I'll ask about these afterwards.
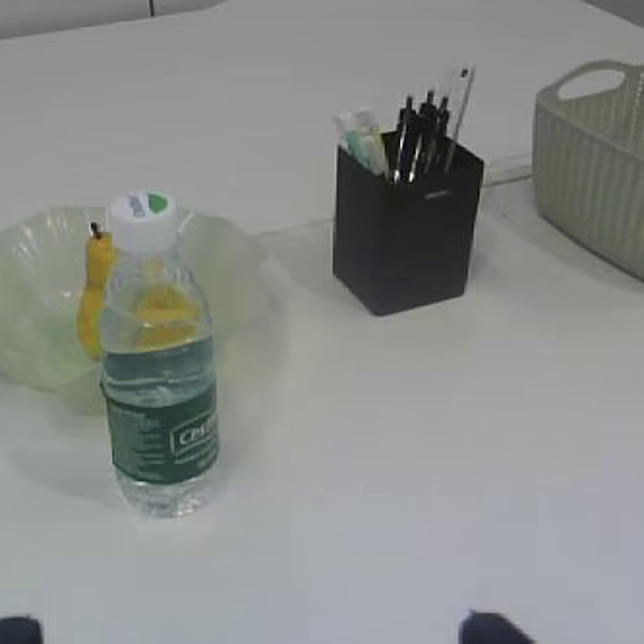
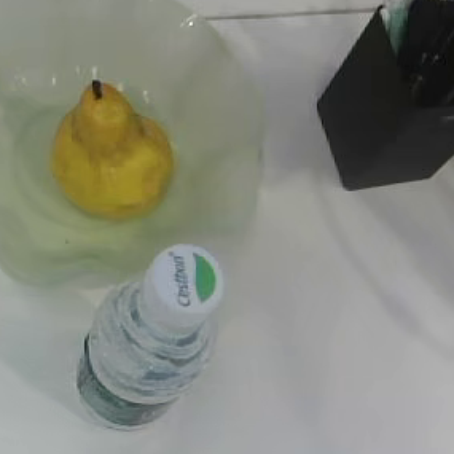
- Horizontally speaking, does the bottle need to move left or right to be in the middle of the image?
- Right
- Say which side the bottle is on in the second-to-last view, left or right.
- Left
